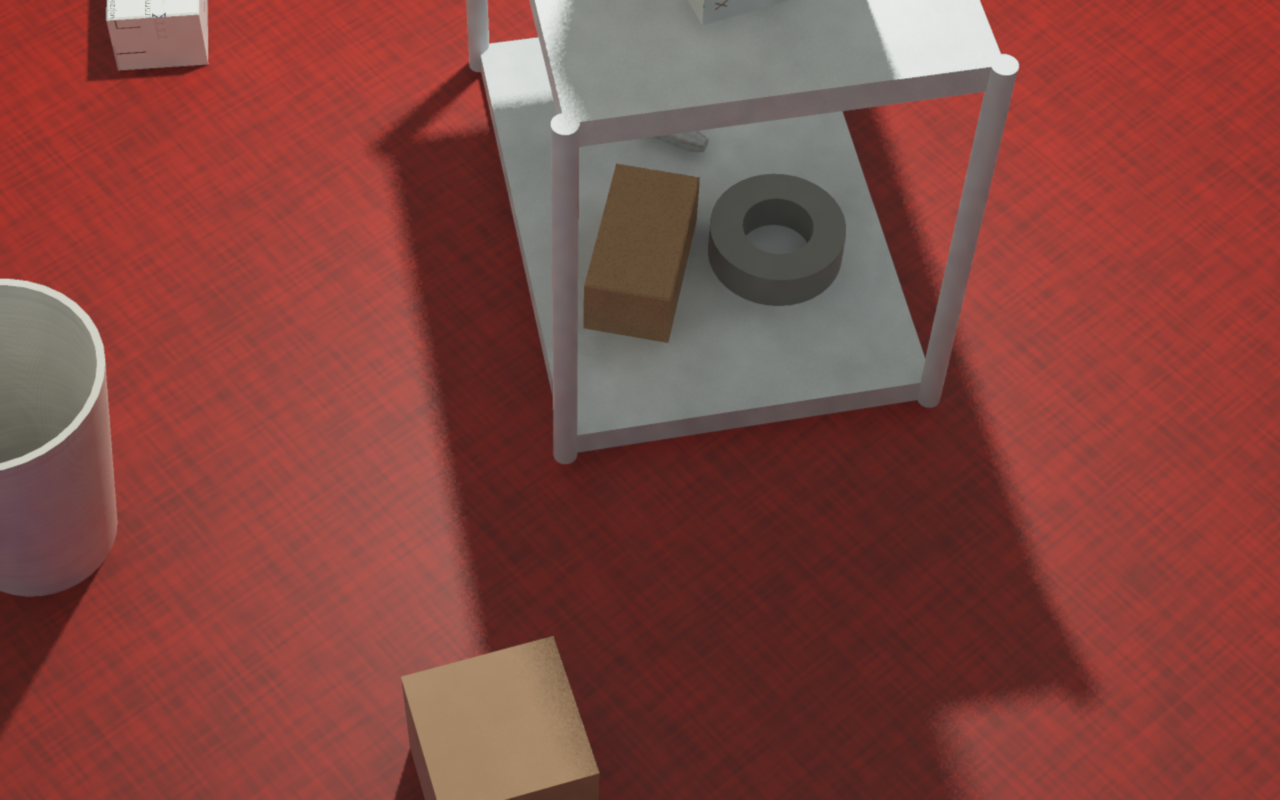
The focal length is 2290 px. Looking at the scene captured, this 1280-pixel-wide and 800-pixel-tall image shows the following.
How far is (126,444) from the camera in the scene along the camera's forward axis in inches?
39.05

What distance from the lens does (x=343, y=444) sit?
99.5 cm

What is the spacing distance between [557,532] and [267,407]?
143mm

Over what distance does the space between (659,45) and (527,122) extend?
0.252 m

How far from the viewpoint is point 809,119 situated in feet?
3.579

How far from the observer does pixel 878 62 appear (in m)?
0.839

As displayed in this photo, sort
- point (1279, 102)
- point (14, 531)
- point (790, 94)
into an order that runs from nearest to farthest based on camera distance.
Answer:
point (790, 94), point (14, 531), point (1279, 102)

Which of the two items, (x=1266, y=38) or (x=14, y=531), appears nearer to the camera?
(x=14, y=531)

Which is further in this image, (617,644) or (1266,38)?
(1266,38)

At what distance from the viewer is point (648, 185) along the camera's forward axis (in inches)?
40.28

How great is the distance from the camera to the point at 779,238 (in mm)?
1049

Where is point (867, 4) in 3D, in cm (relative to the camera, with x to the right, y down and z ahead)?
(8.5, -14.8, 85.5)

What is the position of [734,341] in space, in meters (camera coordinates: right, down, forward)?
(0.042, -0.026, 1.015)

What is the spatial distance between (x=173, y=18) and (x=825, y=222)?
1.074 feet

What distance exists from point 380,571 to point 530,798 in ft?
0.506

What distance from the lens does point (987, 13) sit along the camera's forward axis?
1152 millimetres

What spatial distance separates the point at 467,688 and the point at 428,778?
0.120ft

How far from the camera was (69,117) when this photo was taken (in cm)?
109.7

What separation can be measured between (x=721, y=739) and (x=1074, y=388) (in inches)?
9.37

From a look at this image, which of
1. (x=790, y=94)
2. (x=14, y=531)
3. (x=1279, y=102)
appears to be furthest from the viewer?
(x=1279, y=102)

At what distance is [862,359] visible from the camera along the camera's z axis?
3.318ft

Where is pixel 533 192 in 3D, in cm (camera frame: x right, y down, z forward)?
(-4.9, -9.6, 106.1)

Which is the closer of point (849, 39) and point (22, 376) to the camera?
point (849, 39)
